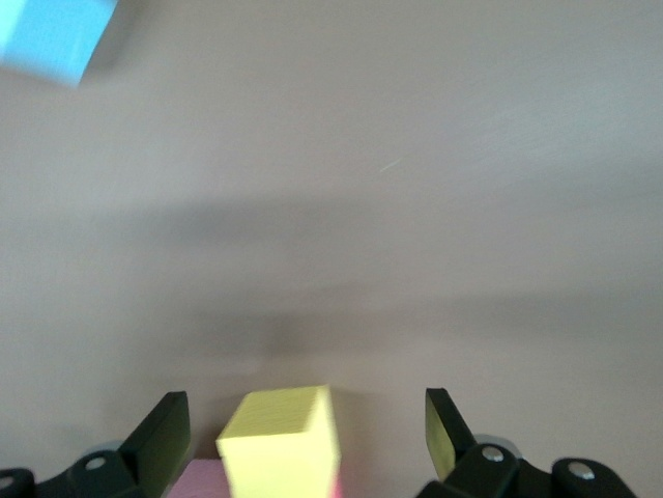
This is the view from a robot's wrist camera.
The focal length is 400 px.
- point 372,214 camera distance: 27.3 cm.
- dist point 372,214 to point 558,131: 12.7 cm.
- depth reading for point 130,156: 29.0 cm.
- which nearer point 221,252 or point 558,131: Point 558,131.
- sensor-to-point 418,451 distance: 30.1 cm.
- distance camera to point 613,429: 27.7 cm.
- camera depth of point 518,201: 25.9 cm.
